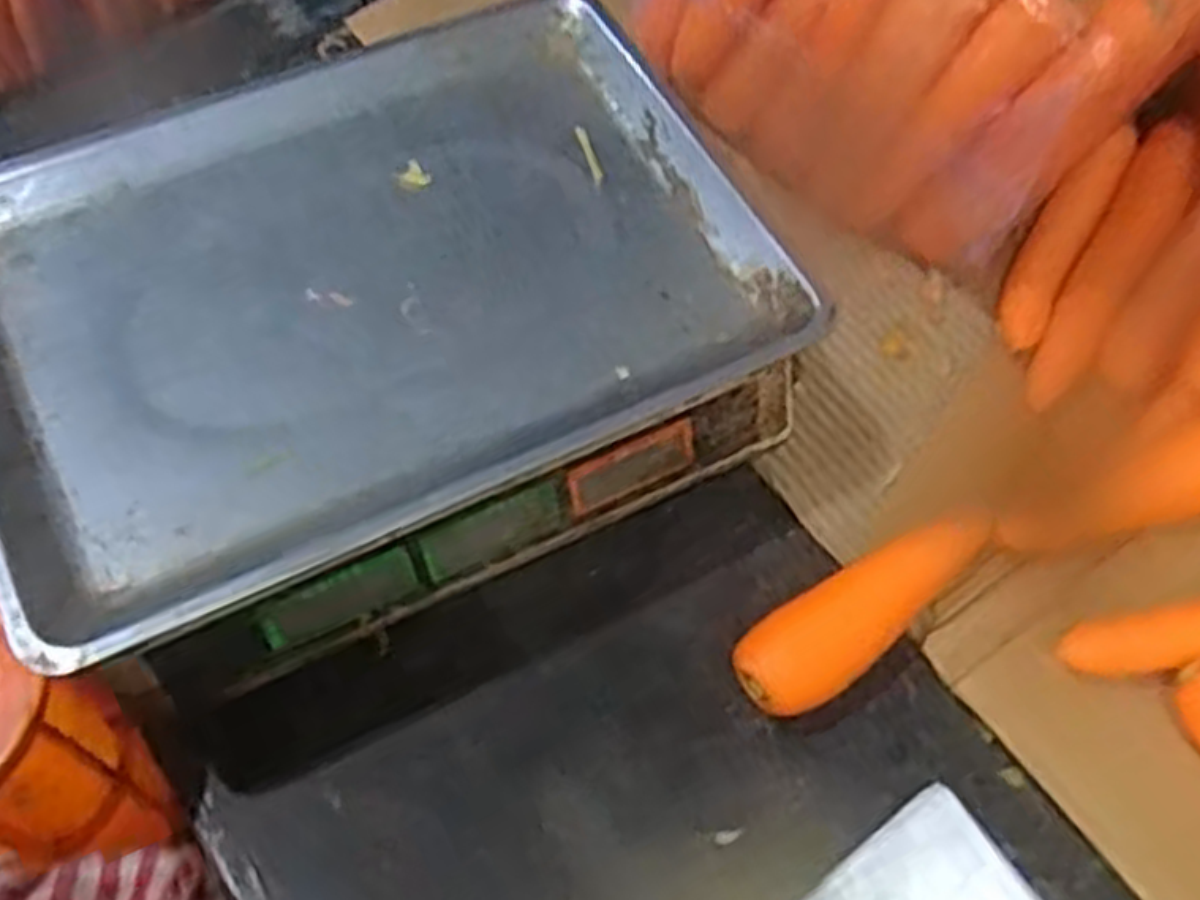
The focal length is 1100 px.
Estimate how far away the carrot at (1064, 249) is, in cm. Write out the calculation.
Endpoints: (1130, 124), (1011, 352)
Real span ≈ 13.7 cm
Apparent span = √((1130 - 1011)² + (352 - 124)²) = 257 px
Depth = focal length × real span / apparent span = 1100 × 13.7 / 257 = 58.6 cm
